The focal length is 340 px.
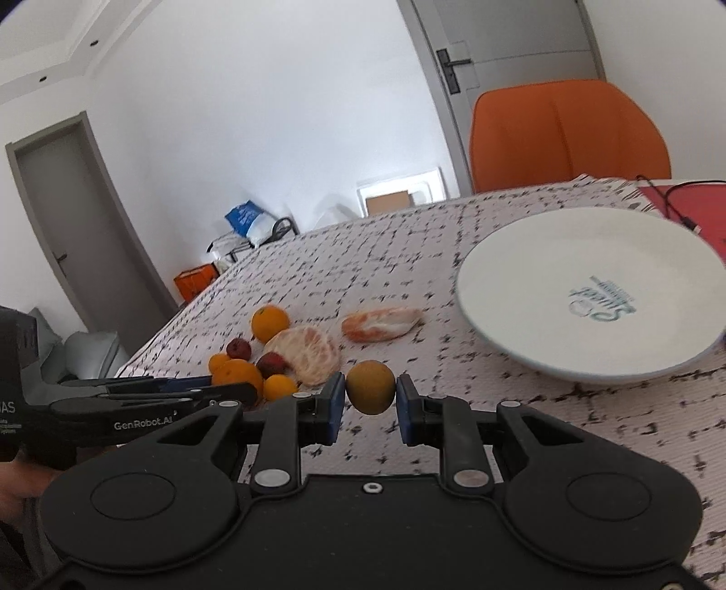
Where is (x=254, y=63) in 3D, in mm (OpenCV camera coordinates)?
(-650, -1298, 1444)

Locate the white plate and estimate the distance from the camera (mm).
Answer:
[590,290], 216 mm

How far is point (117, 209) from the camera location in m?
2.040

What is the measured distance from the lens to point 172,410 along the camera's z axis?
15.0 cm

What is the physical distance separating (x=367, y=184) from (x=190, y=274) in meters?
1.493

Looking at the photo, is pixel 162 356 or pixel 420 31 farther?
pixel 420 31

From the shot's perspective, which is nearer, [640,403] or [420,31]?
[640,403]

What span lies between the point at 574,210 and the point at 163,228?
2.786 metres

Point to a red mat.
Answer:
(681,199)

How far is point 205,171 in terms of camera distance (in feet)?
6.278

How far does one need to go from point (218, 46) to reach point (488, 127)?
5.858 feet

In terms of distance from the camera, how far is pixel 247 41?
137.1 centimetres

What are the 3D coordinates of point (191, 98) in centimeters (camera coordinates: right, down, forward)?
(-114.1, -126.4, 162.2)

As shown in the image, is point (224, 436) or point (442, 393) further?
point (442, 393)

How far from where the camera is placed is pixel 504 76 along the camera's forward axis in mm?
1209

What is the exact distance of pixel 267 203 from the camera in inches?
76.84

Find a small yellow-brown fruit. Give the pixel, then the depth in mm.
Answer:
(370, 386), 123 mm

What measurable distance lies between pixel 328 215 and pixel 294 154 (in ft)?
1.397

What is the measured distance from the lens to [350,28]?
1.253 m

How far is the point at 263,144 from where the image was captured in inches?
68.10
